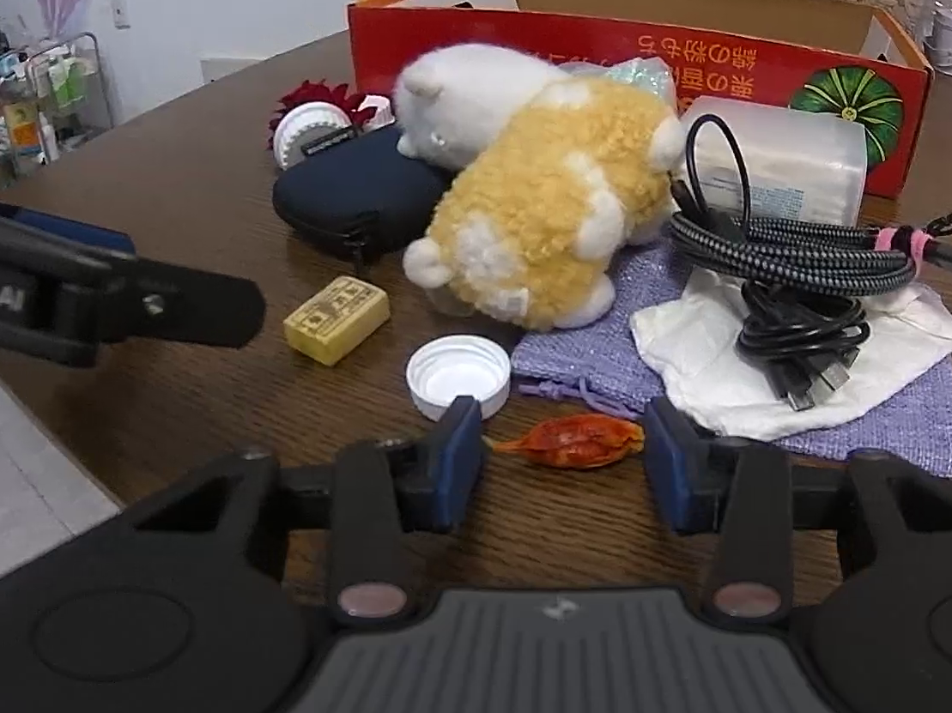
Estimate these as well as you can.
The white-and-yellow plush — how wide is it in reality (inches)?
Close to 2.0 inches.
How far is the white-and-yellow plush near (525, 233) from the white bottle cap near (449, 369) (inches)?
approx 1.8 inches
